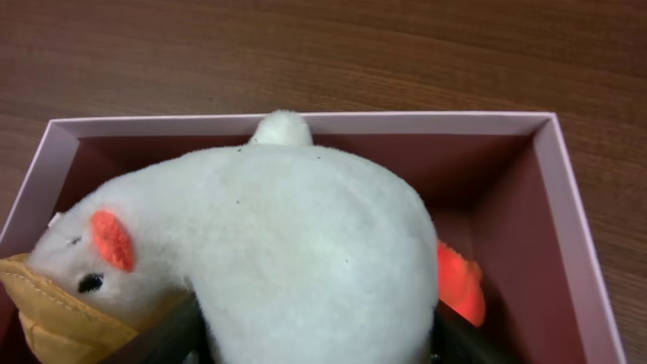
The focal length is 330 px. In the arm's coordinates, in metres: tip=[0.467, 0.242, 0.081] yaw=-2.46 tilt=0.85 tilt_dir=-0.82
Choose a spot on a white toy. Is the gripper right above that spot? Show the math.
White toy: pixel (273, 223)
Going straight down, the gripper lands at: (319, 301)
Error right in the picture ≈ -0.008 m
Error up in the picture ≈ 0.014 m
Picture right, in the arm's axes = (cos(yaw), sin(yaw)) = (cos(-2.46), sin(-2.46)) = (-0.777, -0.630)
Picture up, in the arm's axes = (-sin(yaw), cos(yaw)) = (0.630, -0.777)
Move = error right × picture right + error up × picture up = -0.008 × (-0.777, -0.630) + 0.014 × (0.630, -0.777) = (0.015, -0.006) m
Target = tip + move = (0.467, 0.242) + (0.015, -0.006) = (0.482, 0.236) m
Distance to move = √(0.015² + (-0.006)²) = 0.016 m
Lined up (within 0.02 m)? 0.016 < 0.02, so yes
